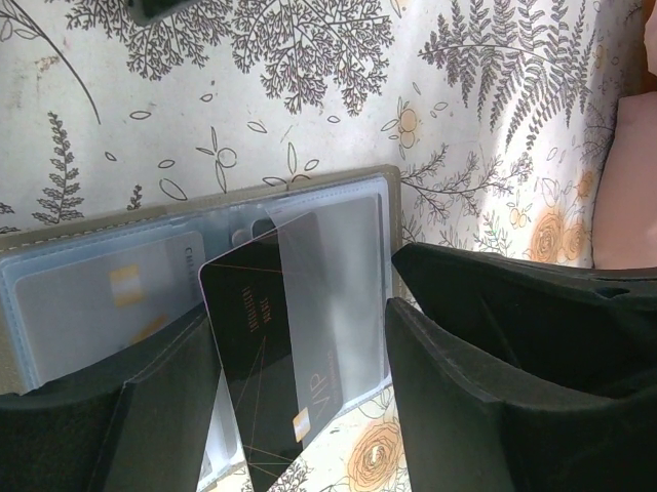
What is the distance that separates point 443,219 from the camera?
218 millimetres

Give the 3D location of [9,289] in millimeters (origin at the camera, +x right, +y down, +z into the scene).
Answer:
(-82, 11, 109)

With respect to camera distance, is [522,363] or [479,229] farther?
[479,229]

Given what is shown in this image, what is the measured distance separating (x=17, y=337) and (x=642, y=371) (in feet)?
0.57

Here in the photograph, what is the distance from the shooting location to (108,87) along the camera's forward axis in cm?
11.8

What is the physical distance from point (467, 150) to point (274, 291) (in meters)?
0.13

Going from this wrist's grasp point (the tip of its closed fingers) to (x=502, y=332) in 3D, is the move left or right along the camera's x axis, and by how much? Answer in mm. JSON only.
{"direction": "right", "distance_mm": 71}

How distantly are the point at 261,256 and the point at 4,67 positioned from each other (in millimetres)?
82

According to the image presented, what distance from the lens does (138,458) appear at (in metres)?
0.08

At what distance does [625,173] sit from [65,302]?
328 millimetres

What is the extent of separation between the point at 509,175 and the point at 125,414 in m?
0.23

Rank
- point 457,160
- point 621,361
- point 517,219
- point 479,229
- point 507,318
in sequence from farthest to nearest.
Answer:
1. point 517,219
2. point 479,229
3. point 457,160
4. point 507,318
5. point 621,361

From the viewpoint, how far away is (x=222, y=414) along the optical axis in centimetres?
15.0

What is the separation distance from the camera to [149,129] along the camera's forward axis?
0.13 meters

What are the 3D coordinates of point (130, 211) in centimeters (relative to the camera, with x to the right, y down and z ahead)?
(-5.8, -1.0, 12.8)

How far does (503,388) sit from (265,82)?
118 millimetres

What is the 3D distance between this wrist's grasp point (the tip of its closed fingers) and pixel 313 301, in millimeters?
14

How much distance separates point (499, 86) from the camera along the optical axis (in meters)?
0.23

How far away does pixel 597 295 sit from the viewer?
0.447ft

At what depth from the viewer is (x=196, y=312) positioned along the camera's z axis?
12.6 cm

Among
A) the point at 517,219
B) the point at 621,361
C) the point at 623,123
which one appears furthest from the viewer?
the point at 623,123

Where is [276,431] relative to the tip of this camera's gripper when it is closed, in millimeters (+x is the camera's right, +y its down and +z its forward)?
(-11, 44, 3)

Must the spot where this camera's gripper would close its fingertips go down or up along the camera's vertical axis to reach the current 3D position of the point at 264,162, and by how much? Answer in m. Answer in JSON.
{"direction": "up", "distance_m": 0.049}

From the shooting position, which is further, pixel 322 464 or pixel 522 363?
pixel 322 464

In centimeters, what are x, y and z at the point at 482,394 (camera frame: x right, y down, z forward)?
(2.6, 2.5, 7.3)

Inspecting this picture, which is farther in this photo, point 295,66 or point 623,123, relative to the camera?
point 623,123

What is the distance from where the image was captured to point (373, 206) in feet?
0.60
